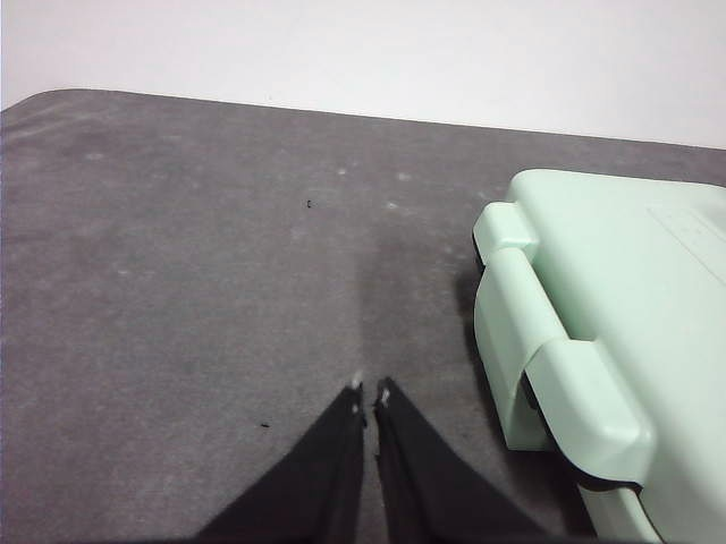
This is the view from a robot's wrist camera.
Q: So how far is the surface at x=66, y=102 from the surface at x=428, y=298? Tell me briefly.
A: ~0.522m
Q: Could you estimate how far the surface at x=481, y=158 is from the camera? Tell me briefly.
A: Close to 0.601m.
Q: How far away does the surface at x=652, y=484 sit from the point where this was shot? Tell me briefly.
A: Depth: 0.169m.
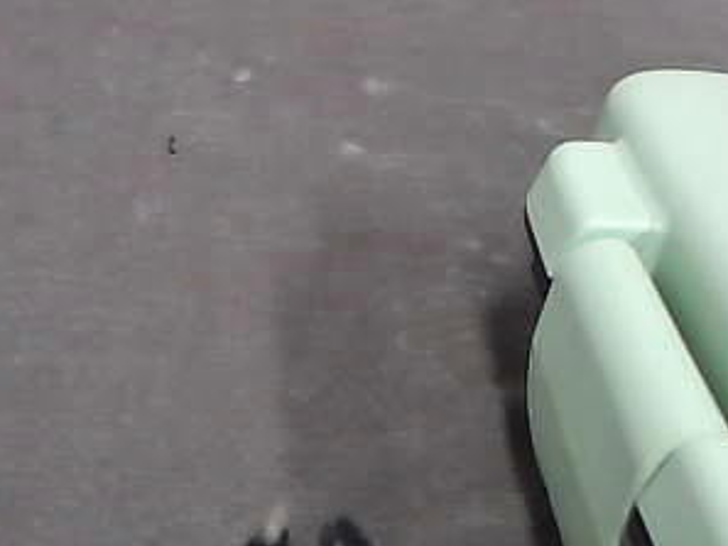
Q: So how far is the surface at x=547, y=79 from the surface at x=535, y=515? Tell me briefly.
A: ~0.317m
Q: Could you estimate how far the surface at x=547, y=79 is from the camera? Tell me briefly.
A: Close to 0.567m.
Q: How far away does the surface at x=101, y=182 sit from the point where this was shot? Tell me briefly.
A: Depth: 0.417m.
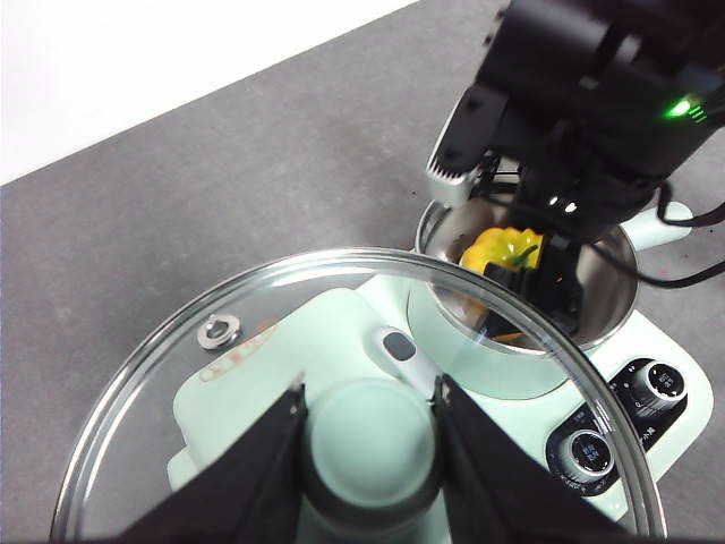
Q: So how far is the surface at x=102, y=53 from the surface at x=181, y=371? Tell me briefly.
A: ~0.516m
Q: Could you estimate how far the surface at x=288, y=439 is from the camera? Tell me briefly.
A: Close to 0.096m.
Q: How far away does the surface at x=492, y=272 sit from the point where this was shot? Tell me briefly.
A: Depth: 0.348m.
